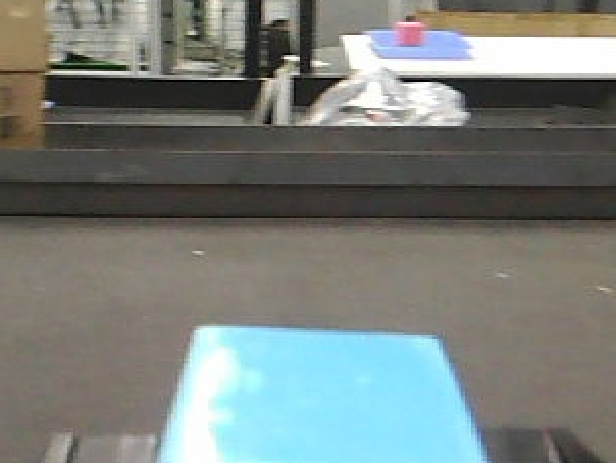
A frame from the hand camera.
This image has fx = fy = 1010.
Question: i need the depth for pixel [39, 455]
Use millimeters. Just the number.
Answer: 669

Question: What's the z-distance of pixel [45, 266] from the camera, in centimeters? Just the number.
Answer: 98.9

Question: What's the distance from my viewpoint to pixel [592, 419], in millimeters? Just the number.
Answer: 725

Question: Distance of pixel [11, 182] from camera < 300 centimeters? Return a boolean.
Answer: true

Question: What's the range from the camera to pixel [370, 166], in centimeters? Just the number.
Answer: 109.4

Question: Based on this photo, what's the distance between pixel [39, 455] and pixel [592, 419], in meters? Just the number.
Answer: 0.385

